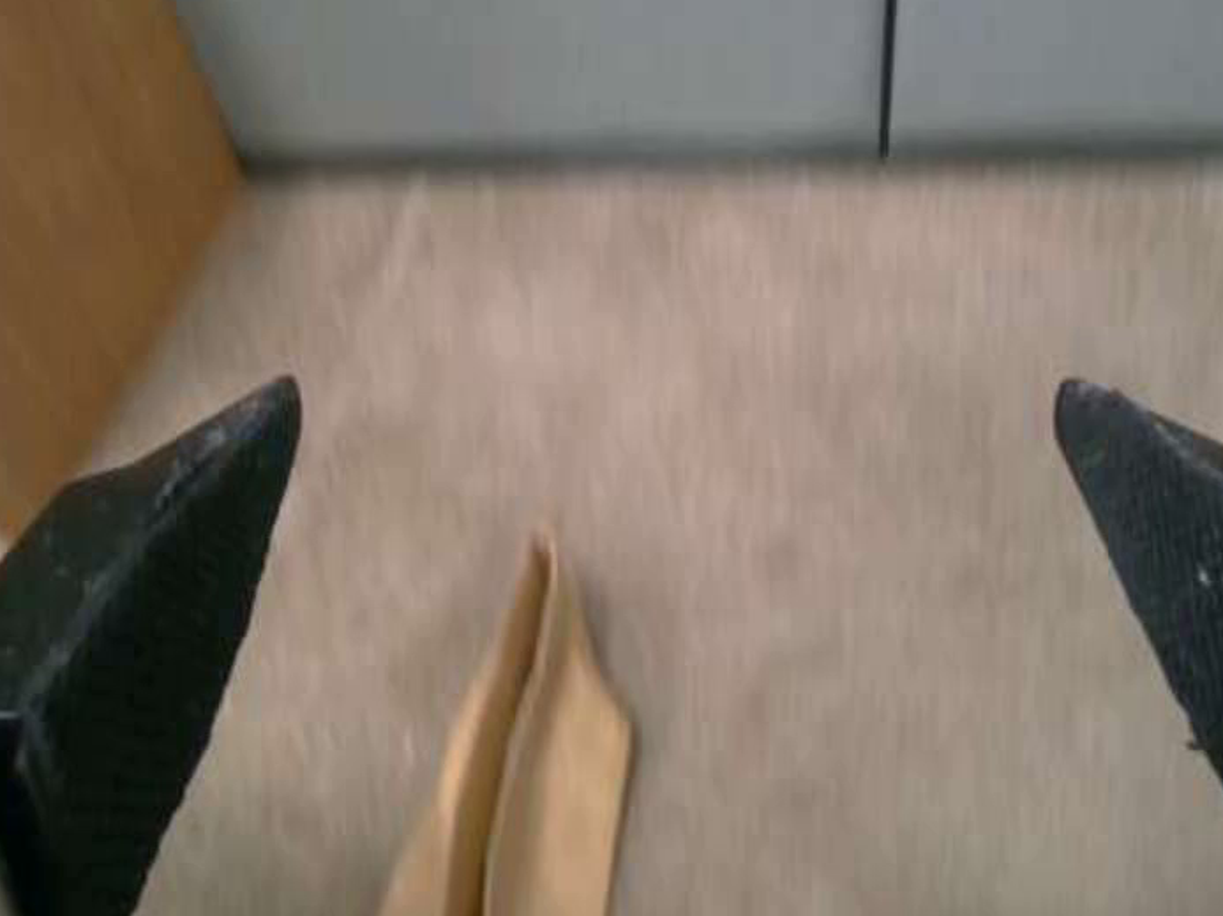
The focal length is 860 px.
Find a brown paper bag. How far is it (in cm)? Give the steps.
Position in the image: (521, 802)
Edge pixels: (448, 740), (630, 773)
Span in the image = √((630 - 448)² + (773 - 740)²) = 185 px
True span ≈ 8.8 cm
Distance = focal length · true span / span in the image = 860 · 8.8 / 185 = 40.9 cm
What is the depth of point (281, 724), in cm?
47.7
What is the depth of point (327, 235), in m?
0.72
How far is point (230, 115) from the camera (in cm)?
75.0
